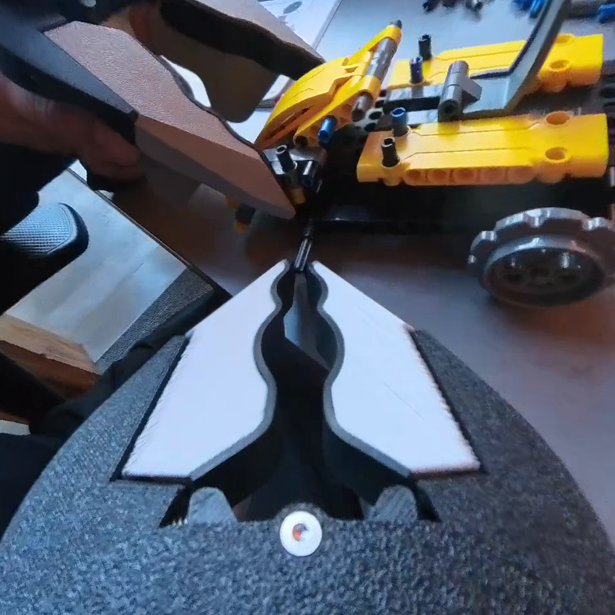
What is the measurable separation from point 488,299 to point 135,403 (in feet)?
0.39

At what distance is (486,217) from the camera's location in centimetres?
12.7

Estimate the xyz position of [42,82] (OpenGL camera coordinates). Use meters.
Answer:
(-0.089, 0.076, -0.120)

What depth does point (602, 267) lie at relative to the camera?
0.326 feet

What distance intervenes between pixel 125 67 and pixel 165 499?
14.2 cm

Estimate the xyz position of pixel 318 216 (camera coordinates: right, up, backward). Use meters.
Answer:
(0.004, 0.039, -0.153)

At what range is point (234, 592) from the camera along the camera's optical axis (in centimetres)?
4.6

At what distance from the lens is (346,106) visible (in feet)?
0.41

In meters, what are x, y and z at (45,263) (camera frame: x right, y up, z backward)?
(-0.199, 0.034, -0.273)

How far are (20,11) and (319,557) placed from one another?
7.08 inches

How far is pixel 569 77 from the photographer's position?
0.397 feet

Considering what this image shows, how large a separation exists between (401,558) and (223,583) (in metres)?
0.02

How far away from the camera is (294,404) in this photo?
0.453 feet

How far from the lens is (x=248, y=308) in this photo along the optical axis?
0.11 metres

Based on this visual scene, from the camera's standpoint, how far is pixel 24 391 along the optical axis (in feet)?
1.19

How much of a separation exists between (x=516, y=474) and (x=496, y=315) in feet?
0.25

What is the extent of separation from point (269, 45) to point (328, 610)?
20.1 cm

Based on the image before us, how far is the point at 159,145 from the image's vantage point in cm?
13.0
